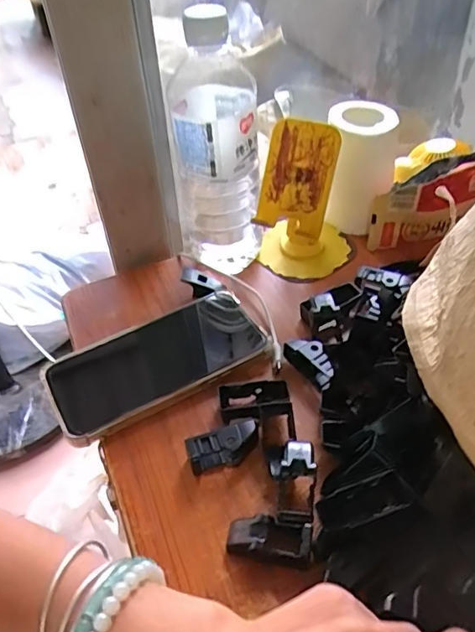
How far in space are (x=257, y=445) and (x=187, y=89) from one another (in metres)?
0.286

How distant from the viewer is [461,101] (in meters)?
1.080

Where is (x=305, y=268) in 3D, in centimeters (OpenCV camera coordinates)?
(6.6, -4.6, 51.4)

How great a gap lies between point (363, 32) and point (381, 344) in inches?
44.40

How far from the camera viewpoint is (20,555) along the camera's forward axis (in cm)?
25.0

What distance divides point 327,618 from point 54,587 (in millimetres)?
123

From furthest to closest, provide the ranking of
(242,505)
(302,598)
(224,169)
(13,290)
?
(13,290) > (224,169) > (242,505) > (302,598)

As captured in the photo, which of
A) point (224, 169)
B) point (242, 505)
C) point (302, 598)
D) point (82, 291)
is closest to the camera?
point (302, 598)

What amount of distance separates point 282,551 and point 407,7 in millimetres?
1192

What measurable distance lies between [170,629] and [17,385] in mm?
1001

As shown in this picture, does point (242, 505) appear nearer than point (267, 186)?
Yes

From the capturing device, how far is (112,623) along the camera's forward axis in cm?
22.9

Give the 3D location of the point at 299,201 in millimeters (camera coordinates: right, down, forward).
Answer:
(53, -98, 453)

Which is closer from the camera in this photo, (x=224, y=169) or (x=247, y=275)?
(x=224, y=169)

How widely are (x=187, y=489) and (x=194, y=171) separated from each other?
244 mm

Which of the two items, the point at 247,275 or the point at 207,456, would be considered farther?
the point at 247,275

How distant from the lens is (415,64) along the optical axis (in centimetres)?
117.3

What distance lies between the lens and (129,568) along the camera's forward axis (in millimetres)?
247

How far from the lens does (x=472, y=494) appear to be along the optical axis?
0.268 meters

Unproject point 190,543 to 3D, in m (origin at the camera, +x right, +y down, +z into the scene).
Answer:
(-0.029, 0.138, 0.319)

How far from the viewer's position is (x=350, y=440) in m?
0.338

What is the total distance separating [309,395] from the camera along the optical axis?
1.342 feet

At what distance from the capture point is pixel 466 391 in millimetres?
245
